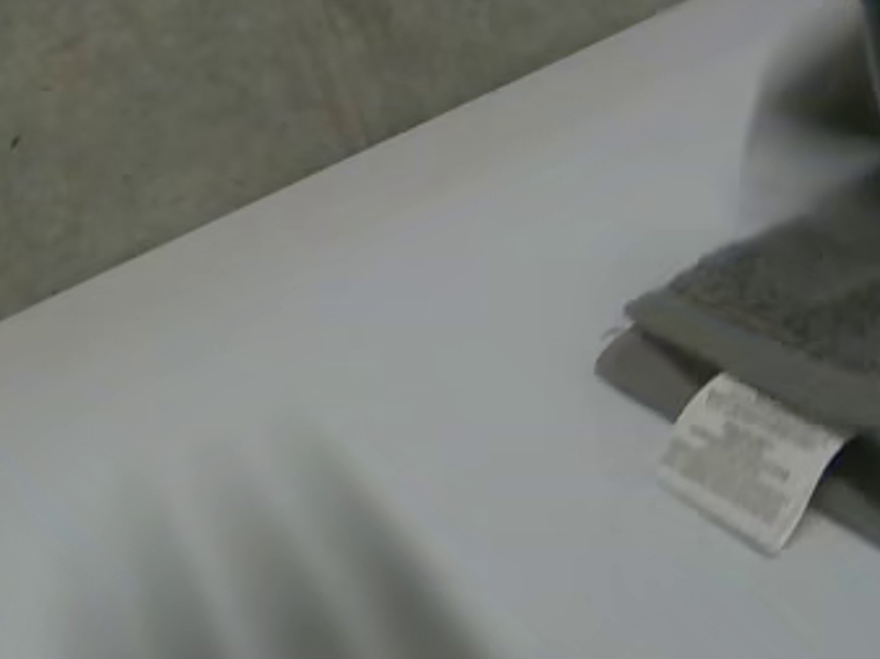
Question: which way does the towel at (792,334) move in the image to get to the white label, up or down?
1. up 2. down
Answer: 2

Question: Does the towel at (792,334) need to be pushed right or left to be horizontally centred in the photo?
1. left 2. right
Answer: 1

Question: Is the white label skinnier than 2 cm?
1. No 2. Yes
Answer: 1

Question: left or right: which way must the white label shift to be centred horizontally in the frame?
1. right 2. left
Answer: 2

